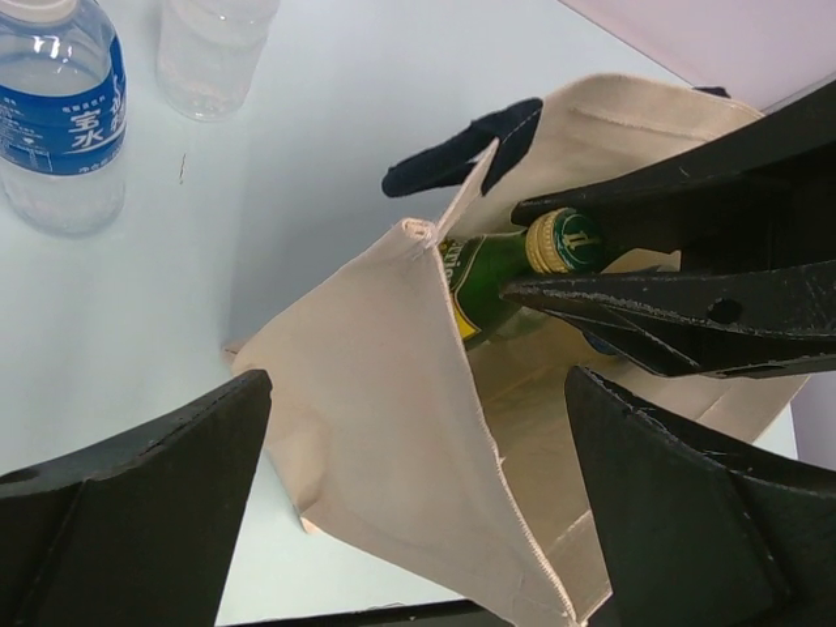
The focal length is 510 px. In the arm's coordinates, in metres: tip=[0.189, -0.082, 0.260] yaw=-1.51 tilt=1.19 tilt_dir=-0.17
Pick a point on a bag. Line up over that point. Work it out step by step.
Bag: pixel (422, 451)
Spot straight below the gripper: (244, 418)
Gap right in the picture ≈ 0.037 m
Gap up in the picture ≈ -0.021 m
Picture right, in the arm's axes = (cos(yaw), sin(yaw)) = (cos(-1.51), sin(-1.51)) = (0.061, -0.998)
Picture up, in the arm's axes = (-sin(yaw), cos(yaw)) = (0.998, 0.061)
Move = gap right * picture right + gap up * picture up = 0.037 * (0.061, -0.998) + (-0.021) * (0.998, 0.061) = (-0.019, -0.038) m
Goal = tip + move = (0.189, -0.082) + (-0.019, -0.038) = (0.170, -0.120) m
Length of the move = sqrt((-0.019)^2 + (-0.038)^2) = 0.042 m
Lined up before the move (within 0.02 m)? 0.042 >= 0.02, so no
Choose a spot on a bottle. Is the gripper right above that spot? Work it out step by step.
Bottle: pixel (62, 71)
Spot straight below the gripper: (244, 418)
Gap right in the picture ≈ -0.111 m
Gap up in the picture ≈ 0.126 m
Picture right, in the arm's axes = (cos(yaw), sin(yaw)) = (cos(-1.51), sin(-1.51)) = (0.061, -0.998)
Picture up, in the arm's axes = (-sin(yaw), cos(yaw)) = (0.998, 0.061)
Move = gap right * picture right + gap up * picture up = -0.111 * (0.061, -0.998) + 0.126 * (0.998, 0.061) = (0.119, 0.118) m
Goal = tip + move = (0.189, -0.082) + (0.119, 0.118) = (0.308, 0.036) m
Length of the move = sqrt(0.119^2 + 0.118^2) = 0.168 m
Lined up (within 0.02 m)? 0.168 >= 0.02, so no
